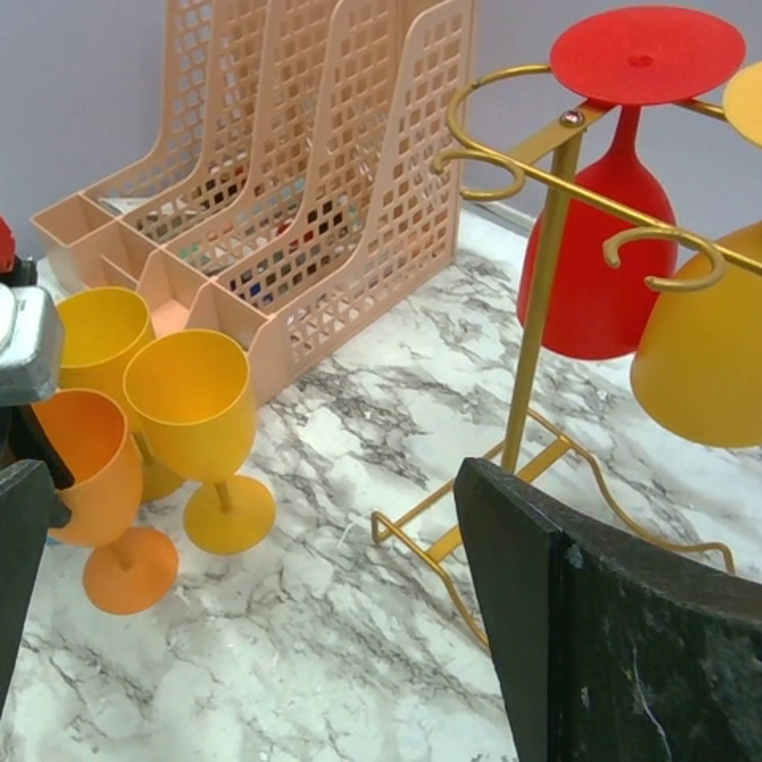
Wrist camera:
(1) Relative to the curled hook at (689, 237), is a rightward gripper move in the camera view a move toward or away from it? Return JSON.
Solution: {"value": "toward"}
(2) If the gripper visits the curled hook and then comes home, is the homeward part of the trip rightward as seen from the wrist camera? Return JSON.
Solution: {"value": "no"}
(3) Holding the gripper still, which way must the red disc be shifted, left or right as the camera sees it, to end up at the gripper? Return JSON.
Solution: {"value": "left"}
(4) If a loop walks image rows from top to bottom, which of the curled hook or the red disc does it hit first? Return JSON.
Solution: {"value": "the red disc"}
(5) From the camera's perspective, if the gripper moves sideways to knock the red disc aside, is the gripper side farthest from the red disc its right or left? Return JSON.
Solution: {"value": "left"}
